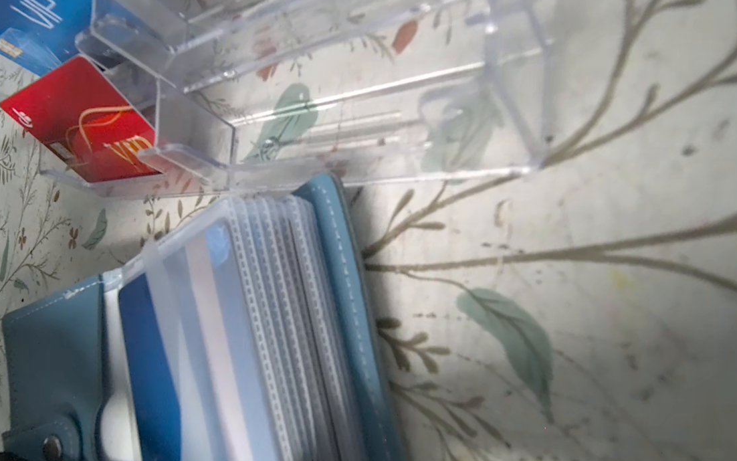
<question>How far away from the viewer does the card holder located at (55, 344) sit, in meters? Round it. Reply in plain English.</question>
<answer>The card holder located at (55, 344) appears at a camera distance of 0.15 m.</answer>
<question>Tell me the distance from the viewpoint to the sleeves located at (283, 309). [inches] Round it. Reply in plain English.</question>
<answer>The sleeves located at (283, 309) is at a depth of 4 in.</answer>
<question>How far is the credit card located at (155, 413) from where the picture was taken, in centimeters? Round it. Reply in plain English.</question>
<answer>The range from the camera to the credit card located at (155, 413) is 12 cm.</answer>
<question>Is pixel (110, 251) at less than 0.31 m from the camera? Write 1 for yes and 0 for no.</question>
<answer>1</answer>
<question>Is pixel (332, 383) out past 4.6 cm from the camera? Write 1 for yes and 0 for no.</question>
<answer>1</answer>
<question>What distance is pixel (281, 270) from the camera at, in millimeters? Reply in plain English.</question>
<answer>Pixel (281, 270) is at a depth of 105 mm.</answer>
